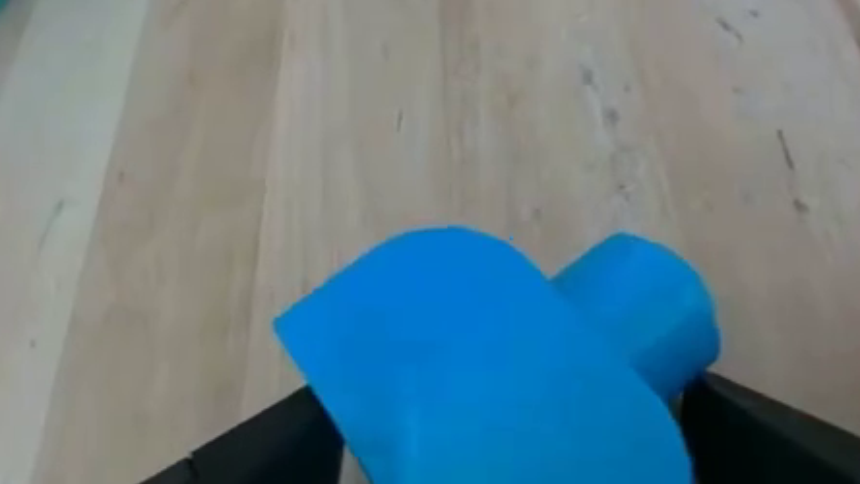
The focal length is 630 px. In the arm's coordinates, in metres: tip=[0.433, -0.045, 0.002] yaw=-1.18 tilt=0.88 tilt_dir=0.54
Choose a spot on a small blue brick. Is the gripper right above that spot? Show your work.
Small blue brick: at (496, 423)
Spot straight below the gripper: (510, 394)
Error right in the image ≈ 0.001 m
Error up in the image ≈ -0.014 m
Image right, in the arm's axes = (cos(yaw), sin(yaw)) = (cos(-1.18), sin(-1.18)) = (0.381, -0.925)
Image up, in the arm's axes = (-sin(yaw), cos(yaw)) = (0.925, 0.381)
Move = error right · image right + error up · image up = 0.001 · (0.381, -0.925) + (-0.014) · (0.925, 0.381) = (-0.013, -0.006) m
Target = tip + move = (0.433, -0.045) + (-0.013, -0.006) = (0.420, -0.051) m
Distance to move = √((-0.013)² + (-0.006)²) = 0.014 m
Lined up (within 0.02 m)? 0.014 < 0.02, so yes
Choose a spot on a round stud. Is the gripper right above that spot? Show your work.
Round stud: at (651, 308)
Spot straight below the gripper: (510, 394)
Error right in the image ≈ 0.023 m
Error up in the image ≈ 0.005 m
Image right, in the arm's axes = (cos(yaw), sin(yaw)) = (cos(-1.18), sin(-1.18)) = (0.381, -0.925)
Image up, in the arm's axes = (-sin(yaw), cos(yaw)) = (0.925, 0.381)
Move = error right · image right + error up · image up = 0.023 · (0.381, -0.925) + 0.005 · (0.925, 0.381) = (0.013, -0.019) m
Target = tip + move = (0.433, -0.045) + (0.013, -0.019) = (0.446, -0.064) m
Distance to move = √(0.013² + (-0.019)²) = 0.023 m
Lined up (within 0.02 m)? 0.023 ≥ 0.02, so no
